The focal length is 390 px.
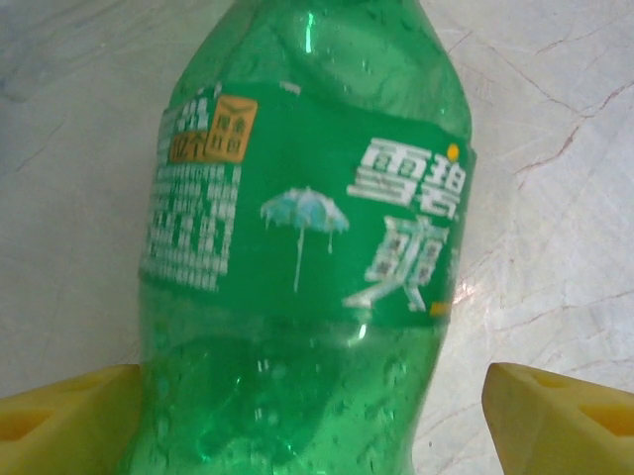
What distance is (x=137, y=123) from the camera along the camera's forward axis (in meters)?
0.100

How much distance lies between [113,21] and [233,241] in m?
0.075

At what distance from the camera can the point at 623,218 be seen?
0.136 metres

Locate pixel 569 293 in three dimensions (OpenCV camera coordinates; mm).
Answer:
(90, 19, 134)

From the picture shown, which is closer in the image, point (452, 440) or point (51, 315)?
point (51, 315)

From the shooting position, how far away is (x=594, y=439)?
0.059 metres

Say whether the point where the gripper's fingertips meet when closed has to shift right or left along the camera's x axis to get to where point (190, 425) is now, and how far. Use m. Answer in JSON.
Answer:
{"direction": "left", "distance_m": 0.022}

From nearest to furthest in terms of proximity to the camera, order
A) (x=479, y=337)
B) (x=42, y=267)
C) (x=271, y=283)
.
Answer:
(x=271, y=283) < (x=42, y=267) < (x=479, y=337)

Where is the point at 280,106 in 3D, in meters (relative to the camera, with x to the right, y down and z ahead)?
(-0.005, -0.022, 0.064)

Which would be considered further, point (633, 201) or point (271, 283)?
point (633, 201)

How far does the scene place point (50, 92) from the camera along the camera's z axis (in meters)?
0.096

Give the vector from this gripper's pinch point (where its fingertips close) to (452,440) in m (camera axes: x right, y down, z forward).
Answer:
(0.046, 0.033, 0.036)

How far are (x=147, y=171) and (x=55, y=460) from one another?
67 millimetres

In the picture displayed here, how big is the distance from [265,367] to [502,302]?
96 mm

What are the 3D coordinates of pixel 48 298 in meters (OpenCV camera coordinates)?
(-0.068, 0.015, 0.100)

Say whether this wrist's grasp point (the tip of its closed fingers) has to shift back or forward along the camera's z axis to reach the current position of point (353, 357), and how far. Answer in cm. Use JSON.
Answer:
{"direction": "back", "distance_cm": 2.6}

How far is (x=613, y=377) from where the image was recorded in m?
0.141

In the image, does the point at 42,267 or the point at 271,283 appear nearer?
the point at 271,283

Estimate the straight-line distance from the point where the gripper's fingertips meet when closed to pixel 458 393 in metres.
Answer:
0.061

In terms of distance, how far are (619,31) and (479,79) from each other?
0.055 meters

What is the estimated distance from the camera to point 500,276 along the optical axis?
0.128 m

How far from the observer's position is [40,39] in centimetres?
9.4

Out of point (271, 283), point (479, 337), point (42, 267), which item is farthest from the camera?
point (479, 337)

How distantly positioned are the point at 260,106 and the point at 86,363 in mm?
85

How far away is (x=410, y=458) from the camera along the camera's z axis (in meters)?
0.125

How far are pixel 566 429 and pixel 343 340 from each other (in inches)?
1.60

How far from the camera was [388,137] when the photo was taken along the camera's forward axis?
0.219 feet
